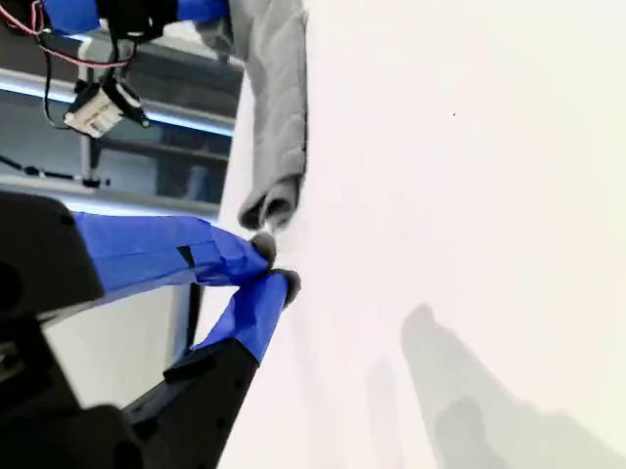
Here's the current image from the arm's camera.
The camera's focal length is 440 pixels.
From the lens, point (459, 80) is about 14.7 cm away.
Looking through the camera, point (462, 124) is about 14.3 cm away.
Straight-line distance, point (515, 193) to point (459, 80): 5.0 cm.
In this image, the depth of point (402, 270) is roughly 16.3 cm.
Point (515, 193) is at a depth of 11.8 cm.
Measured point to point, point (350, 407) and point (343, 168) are 11.5 cm apart.
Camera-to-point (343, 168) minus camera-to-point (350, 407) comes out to 4.3 cm.
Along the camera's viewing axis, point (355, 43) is 23.9 cm out.
